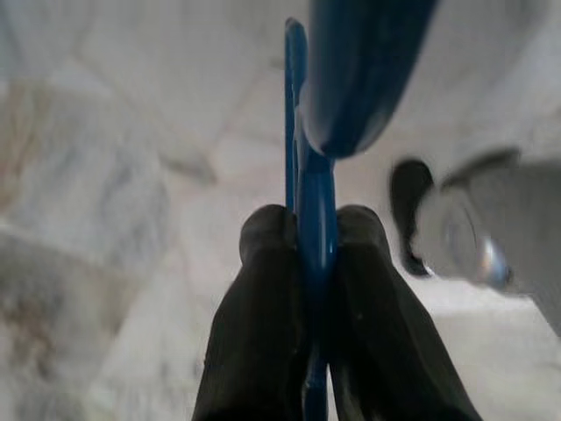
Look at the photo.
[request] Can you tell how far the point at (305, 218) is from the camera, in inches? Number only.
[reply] 3.0
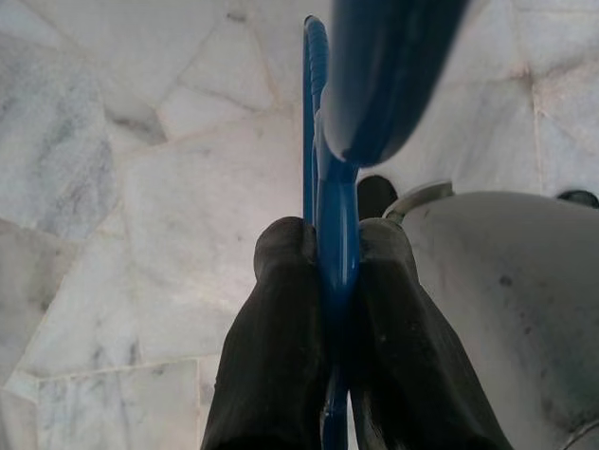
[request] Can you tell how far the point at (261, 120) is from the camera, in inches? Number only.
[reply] 24.5
